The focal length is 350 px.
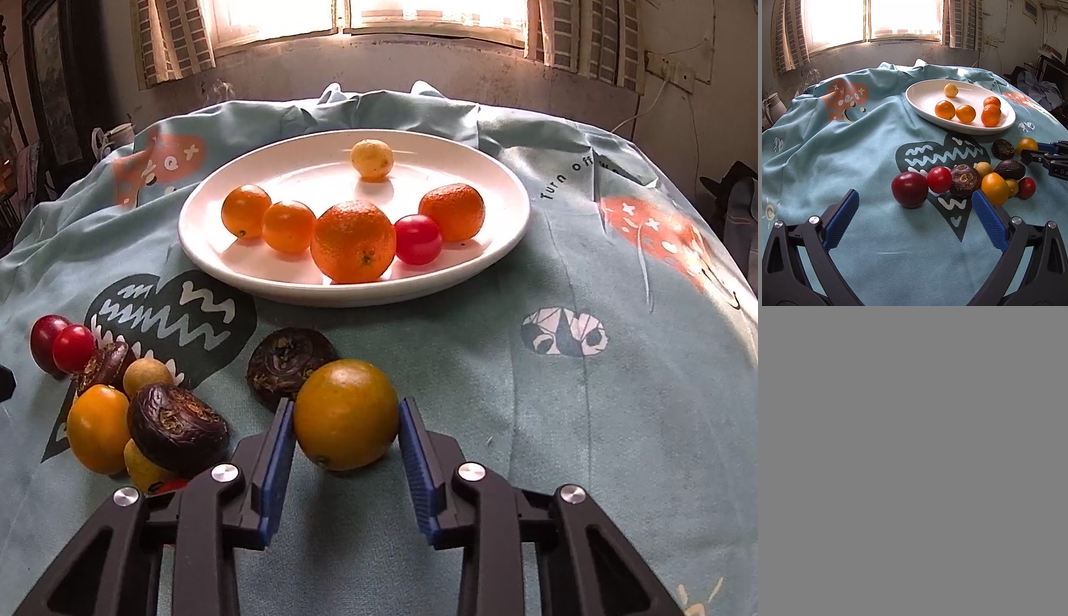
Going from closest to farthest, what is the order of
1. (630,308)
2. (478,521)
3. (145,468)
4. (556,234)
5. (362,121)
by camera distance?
(478,521) → (145,468) → (630,308) → (556,234) → (362,121)

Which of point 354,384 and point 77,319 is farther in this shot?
point 77,319

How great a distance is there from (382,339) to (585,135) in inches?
14.34

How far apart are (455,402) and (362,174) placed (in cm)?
21.9

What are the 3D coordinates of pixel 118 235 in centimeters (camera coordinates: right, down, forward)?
(-24.5, -7.2, 25.5)

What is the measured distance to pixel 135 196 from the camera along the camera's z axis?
30.7 centimetres

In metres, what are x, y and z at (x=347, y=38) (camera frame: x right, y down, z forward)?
(-0.071, -0.813, 0.804)

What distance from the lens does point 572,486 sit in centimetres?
6.8

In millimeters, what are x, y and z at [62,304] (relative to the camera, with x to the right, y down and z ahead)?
(-254, -5, 191)

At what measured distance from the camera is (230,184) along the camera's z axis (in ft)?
0.880

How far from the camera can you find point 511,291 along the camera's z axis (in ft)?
0.635

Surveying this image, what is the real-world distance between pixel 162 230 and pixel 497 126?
1.168 feet

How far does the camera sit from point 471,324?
6.86 inches

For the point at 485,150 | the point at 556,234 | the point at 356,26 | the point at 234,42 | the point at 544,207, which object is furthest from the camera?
the point at 234,42

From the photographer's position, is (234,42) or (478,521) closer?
(478,521)

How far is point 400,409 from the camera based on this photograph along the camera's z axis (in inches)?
4.53

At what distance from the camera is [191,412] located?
0.116 metres

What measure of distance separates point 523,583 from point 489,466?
0.080m

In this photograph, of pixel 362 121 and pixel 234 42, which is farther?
pixel 234 42

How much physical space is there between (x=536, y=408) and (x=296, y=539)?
0.367ft

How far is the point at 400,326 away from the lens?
17.0cm

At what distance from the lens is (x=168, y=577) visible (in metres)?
0.085
